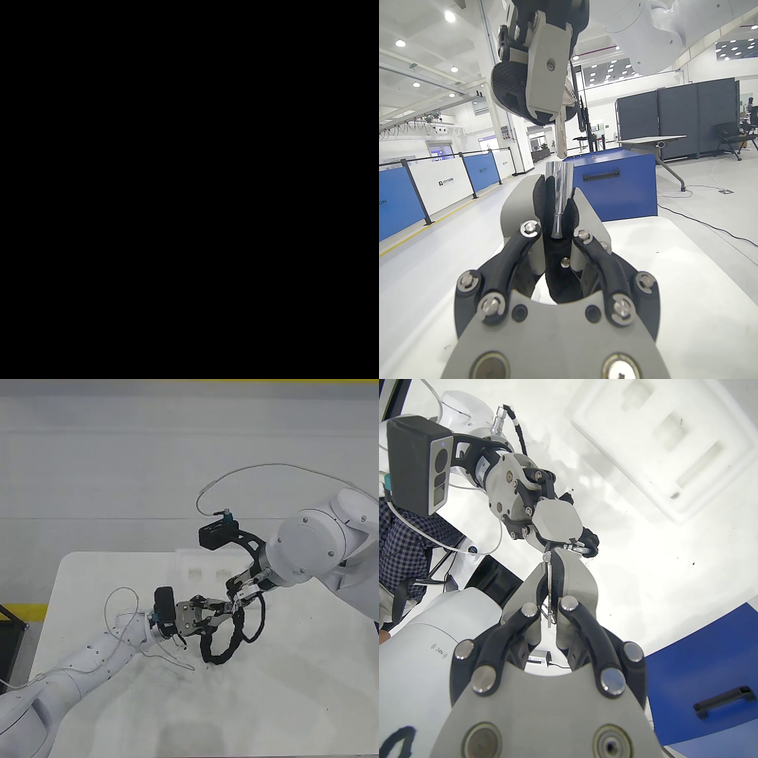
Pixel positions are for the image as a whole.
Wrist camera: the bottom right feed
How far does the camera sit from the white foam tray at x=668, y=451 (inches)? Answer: 12.2 inches
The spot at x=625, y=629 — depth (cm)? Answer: 56.0 centimeters
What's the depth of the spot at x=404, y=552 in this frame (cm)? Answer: 60.6 centimeters
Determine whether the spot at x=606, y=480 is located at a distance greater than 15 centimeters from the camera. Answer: Yes
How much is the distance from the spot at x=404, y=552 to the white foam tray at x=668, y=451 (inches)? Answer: 35.5 inches
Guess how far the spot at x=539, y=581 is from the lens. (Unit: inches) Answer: 4.2 inches
